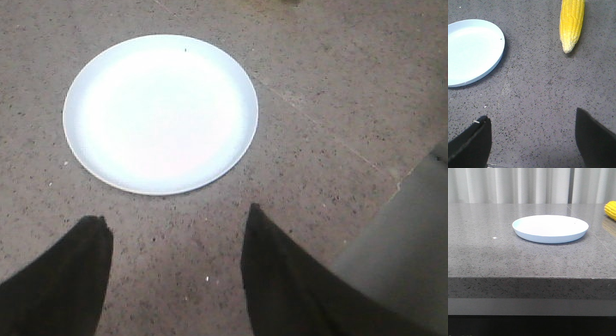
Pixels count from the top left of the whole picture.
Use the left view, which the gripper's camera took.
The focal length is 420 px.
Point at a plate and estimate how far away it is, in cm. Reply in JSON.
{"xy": [160, 112], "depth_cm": 41.5}
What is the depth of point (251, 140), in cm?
37.8
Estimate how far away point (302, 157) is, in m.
0.388
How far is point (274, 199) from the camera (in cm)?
36.8
